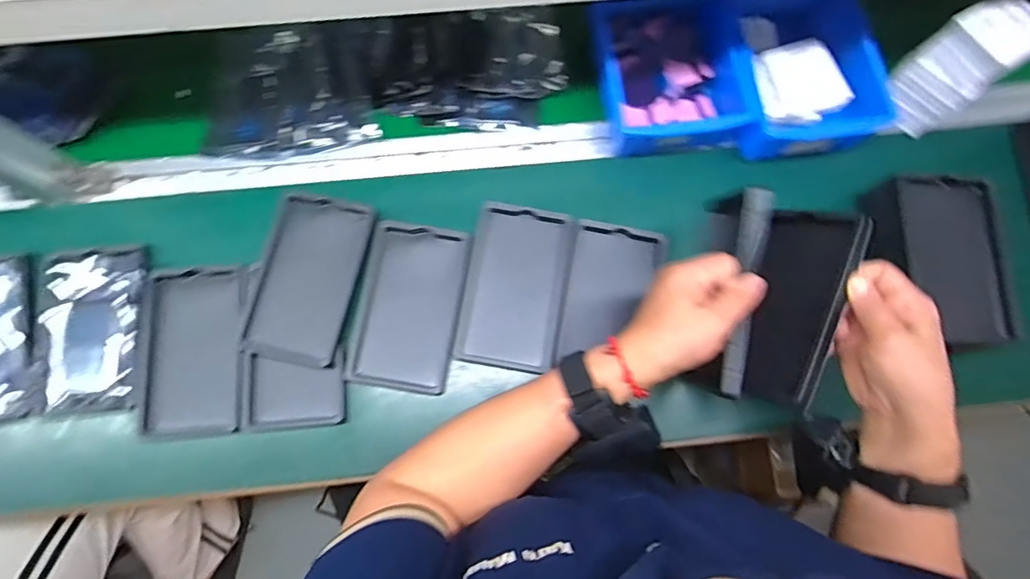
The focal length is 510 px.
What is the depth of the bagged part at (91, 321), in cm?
48.8
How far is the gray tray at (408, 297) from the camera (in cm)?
49.5
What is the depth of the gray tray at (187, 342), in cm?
47.8
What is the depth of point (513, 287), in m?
0.493
